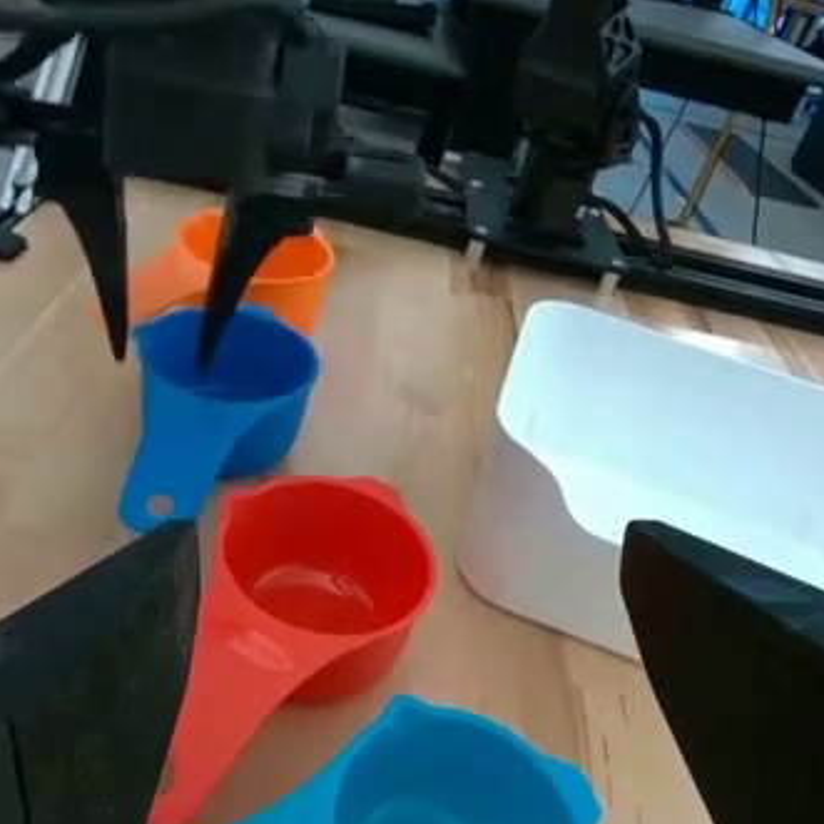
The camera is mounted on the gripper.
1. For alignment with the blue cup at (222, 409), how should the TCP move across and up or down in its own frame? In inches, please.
The sideways and vertical offset from the gripper's axis to the blue cup at (222, 409) is 2.4 in to the left and 2.1 in down.
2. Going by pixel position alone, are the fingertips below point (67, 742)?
No.
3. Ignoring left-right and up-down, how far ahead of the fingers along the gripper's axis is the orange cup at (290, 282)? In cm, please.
Approximately 32.6 cm.
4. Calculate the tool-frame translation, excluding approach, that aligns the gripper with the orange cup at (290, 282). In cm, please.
It's 4.3 cm to the left and 3.0 cm down in the gripper's frame.
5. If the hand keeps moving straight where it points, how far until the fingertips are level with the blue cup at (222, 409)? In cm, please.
The blue cup at (222, 409): 19.4 cm.
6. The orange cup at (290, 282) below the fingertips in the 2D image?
No.
